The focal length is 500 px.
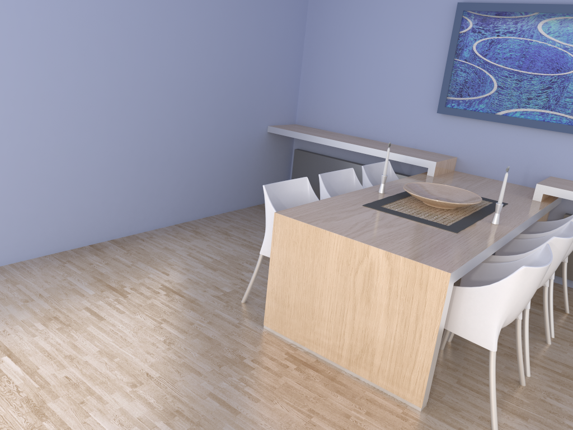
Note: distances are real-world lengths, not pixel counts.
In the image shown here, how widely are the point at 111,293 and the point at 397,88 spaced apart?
10.1 ft

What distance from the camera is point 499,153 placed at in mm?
4152

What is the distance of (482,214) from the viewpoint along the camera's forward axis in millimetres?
3082

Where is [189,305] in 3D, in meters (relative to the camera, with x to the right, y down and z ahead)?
(-0.61, 0.56, 3.10)

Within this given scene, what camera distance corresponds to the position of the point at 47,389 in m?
2.24

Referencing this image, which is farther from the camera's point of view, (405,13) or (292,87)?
(292,87)

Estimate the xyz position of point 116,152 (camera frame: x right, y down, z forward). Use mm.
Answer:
(-1301, -482, 3802)

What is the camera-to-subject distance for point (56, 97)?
10.9 feet

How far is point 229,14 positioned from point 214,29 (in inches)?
8.6

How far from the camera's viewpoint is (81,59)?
3400mm

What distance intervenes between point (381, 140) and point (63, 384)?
3.53m

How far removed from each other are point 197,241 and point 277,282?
1.52 m

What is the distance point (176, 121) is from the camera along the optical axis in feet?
13.7

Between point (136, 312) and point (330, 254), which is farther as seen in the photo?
point (136, 312)

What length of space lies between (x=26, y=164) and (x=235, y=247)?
1646 millimetres

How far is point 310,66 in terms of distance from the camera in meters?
5.18

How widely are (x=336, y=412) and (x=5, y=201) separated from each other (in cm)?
250

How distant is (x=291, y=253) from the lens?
2689mm

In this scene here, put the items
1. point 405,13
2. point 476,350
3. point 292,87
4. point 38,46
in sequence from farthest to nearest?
1. point 292,87
2. point 405,13
3. point 38,46
4. point 476,350

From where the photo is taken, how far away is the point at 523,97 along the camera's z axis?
3899mm

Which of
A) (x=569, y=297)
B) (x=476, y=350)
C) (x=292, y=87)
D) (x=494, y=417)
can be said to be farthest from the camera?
(x=292, y=87)

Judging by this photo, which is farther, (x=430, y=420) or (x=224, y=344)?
(x=224, y=344)

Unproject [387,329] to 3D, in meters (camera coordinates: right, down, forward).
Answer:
(0.49, 0.55, 2.39)
